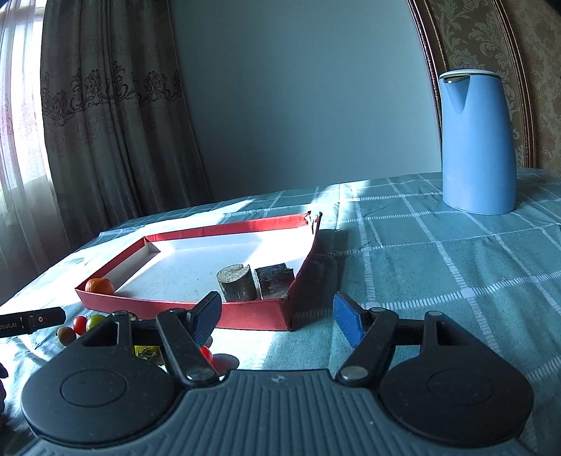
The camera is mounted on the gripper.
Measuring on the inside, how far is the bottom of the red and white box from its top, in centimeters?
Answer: 2.9 cm
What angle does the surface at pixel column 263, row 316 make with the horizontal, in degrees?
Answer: 88°
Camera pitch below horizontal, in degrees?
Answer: 20°
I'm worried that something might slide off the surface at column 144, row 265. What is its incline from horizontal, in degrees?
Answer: 2°
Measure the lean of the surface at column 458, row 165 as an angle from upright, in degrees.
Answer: 4°
